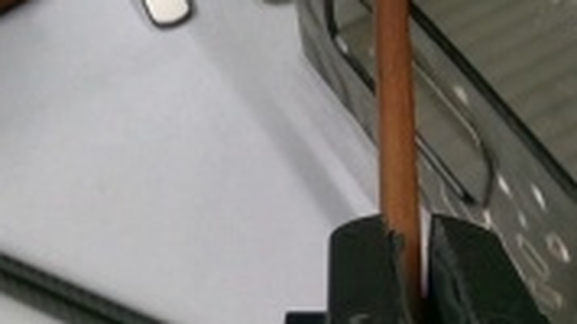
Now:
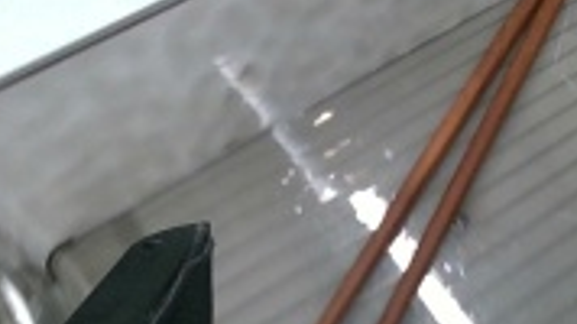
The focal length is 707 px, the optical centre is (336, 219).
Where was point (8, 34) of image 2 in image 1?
out of view
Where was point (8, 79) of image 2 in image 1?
out of view
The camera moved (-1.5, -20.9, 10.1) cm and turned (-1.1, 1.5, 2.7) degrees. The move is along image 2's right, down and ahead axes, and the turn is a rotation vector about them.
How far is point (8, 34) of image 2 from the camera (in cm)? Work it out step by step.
Match in image 1: out of view, so can't triangulate
Estimated depth ≈ 31.6 cm
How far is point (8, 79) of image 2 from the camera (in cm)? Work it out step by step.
Match in image 1: out of view, so can't triangulate
Estimated depth ≈ 19.8 cm
